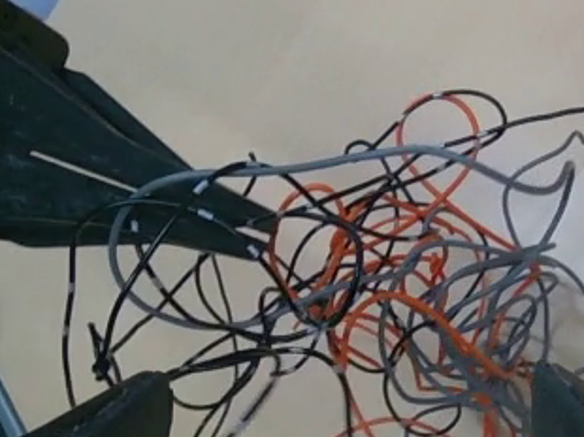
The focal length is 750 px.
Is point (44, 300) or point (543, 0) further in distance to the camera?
point (44, 300)

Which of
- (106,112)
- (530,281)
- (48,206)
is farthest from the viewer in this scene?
(530,281)

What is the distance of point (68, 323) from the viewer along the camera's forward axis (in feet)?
1.542

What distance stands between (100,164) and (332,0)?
27.5cm

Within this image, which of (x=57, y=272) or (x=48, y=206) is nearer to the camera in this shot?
(x=48, y=206)

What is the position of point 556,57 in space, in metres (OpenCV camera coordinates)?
(0.112, -0.068, 0.310)

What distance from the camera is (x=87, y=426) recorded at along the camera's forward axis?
111 mm

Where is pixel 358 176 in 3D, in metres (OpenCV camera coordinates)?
(0.033, -0.020, 0.362)

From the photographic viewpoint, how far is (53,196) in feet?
0.578

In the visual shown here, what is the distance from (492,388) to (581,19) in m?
0.161

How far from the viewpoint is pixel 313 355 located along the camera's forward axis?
1.068 ft

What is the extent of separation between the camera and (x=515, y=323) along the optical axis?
0.273 metres

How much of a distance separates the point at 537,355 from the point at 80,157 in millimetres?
178

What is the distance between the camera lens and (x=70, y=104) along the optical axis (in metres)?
0.176

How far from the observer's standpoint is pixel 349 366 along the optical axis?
322 mm

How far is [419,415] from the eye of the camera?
289 mm

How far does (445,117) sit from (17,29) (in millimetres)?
193

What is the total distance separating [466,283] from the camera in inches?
11.33

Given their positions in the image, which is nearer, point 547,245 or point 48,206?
point 48,206

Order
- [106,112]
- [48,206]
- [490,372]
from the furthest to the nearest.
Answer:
[490,372]
[106,112]
[48,206]

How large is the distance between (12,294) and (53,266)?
4.8cm

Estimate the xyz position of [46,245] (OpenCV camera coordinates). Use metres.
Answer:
(-0.061, 0.007, 0.195)

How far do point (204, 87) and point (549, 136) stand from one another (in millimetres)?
240
